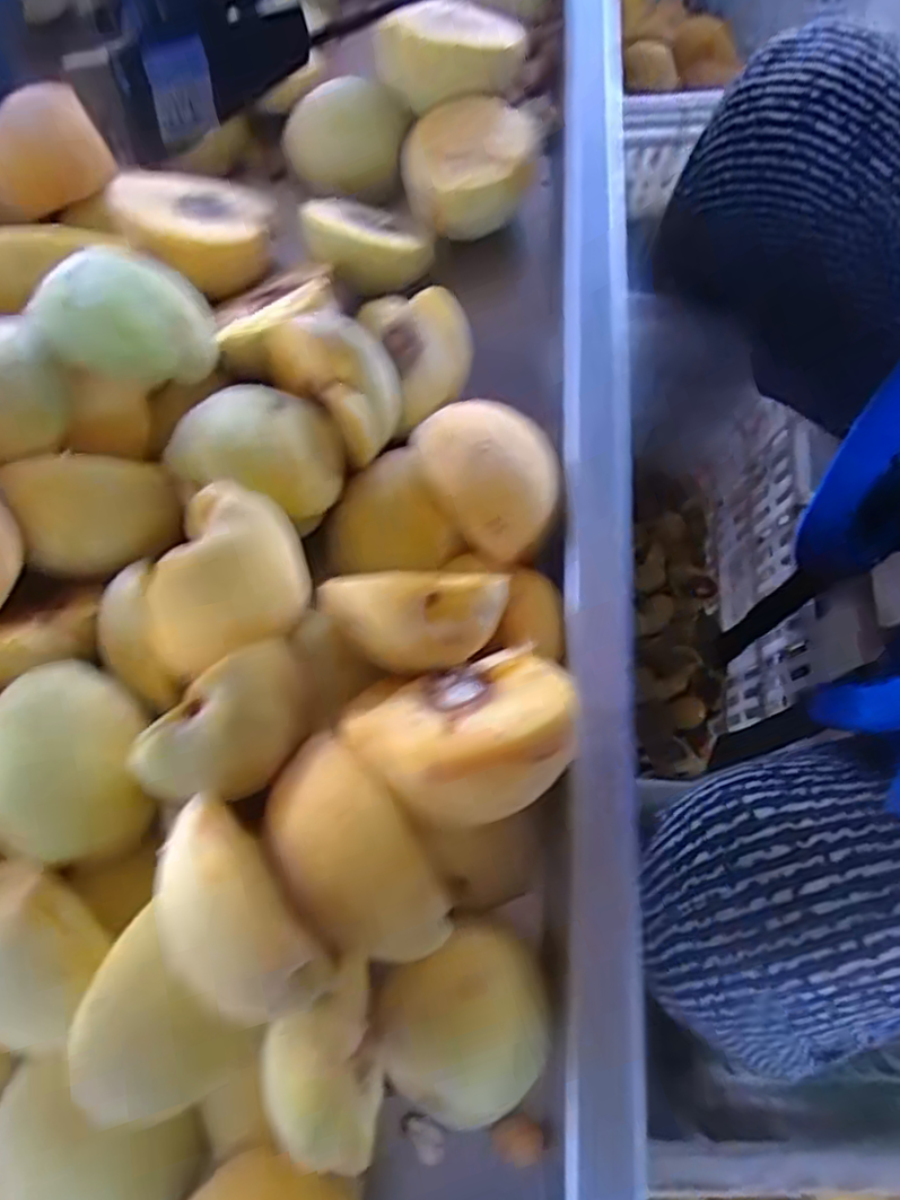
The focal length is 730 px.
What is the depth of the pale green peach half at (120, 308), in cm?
29.5
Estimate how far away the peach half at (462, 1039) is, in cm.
24.8
